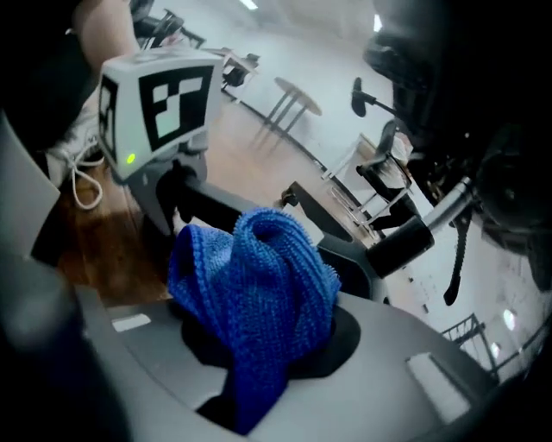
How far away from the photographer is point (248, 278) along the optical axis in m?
0.061

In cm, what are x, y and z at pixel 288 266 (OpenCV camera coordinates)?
(0.7, 2.5, 6.4)

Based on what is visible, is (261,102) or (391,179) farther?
(261,102)

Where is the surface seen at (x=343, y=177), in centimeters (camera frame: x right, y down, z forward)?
(127.8, -73.0, 219.2)

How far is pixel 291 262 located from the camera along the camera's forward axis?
6.4 cm

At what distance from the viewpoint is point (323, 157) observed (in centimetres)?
229.3

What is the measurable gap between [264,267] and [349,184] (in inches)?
103.62

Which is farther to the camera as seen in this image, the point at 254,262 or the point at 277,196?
the point at 277,196

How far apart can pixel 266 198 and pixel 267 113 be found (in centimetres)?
266.2

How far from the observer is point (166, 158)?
84 mm

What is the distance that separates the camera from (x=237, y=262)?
0.206 feet

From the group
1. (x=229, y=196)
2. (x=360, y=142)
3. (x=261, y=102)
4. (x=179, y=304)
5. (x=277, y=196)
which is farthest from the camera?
(x=261, y=102)

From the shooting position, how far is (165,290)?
128 millimetres

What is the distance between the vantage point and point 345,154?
148.7 cm

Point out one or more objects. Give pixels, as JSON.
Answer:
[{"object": "bunched blue cloth", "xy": [254, 293]}]

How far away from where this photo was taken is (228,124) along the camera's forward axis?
31.19 inches

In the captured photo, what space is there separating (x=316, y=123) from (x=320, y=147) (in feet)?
1.557

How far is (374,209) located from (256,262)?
105.34 inches
